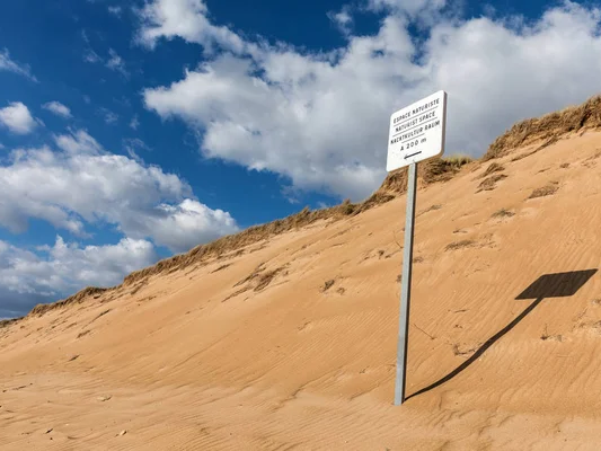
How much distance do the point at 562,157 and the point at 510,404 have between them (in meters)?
10.0

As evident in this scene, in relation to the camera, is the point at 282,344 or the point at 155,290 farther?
the point at 155,290

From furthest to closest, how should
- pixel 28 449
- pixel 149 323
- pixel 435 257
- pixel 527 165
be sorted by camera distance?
pixel 149 323 → pixel 527 165 → pixel 435 257 → pixel 28 449

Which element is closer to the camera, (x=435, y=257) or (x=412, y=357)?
(x=412, y=357)

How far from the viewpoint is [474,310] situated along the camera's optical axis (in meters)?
7.47

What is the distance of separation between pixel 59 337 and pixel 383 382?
1955 cm

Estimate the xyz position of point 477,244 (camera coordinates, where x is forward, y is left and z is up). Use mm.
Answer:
(9611, -3705, -391)

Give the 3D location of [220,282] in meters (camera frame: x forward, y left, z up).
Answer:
(18.55, 3.18, -2.27)

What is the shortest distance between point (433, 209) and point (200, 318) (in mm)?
7778

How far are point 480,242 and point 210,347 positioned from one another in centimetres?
652

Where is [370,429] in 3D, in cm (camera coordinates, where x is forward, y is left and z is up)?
(505, -76, -222)

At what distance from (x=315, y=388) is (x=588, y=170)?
330 inches

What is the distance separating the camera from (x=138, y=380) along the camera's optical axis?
10.1 meters

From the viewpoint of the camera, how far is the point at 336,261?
13.6 metres

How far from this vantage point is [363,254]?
42.2 feet

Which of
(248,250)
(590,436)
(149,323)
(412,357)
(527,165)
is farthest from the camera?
(248,250)

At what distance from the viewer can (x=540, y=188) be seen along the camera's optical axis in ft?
35.6

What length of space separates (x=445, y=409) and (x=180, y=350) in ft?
26.2

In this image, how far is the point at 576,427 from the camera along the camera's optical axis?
4.20 m

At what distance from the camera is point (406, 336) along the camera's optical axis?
5.81m

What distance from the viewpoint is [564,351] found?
5.58 meters

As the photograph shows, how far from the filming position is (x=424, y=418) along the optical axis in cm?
507

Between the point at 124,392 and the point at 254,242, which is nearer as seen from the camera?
the point at 124,392
